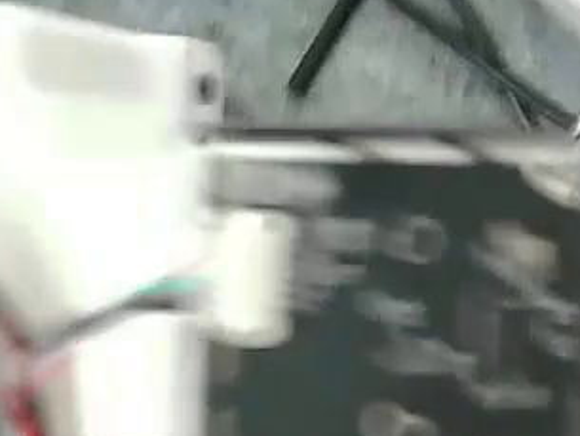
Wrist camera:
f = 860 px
Which sits further from the lens, the surface at (x=445, y=423) or the surface at (x=96, y=12)? surface at (x=96, y=12)
How far from the camera would you say the surface at (x=461, y=52) is? Report lengths in inches. Leave out the unit. 9.3
Is distance camera to the surface at (x=270, y=8) smaller than 7 inches? True or false? false
Depth to the surface at (x=493, y=208), please. Report lengths in inches. Leave out the unit. 3.1
Depth estimate for the surface at (x=455, y=360), please. Report lengths in inches. Leave out the unit. 3.1
From where this photo was taken, how far away is the surface at (x=483, y=250)? Report lengths in inches. Leave out the unit. 3.1
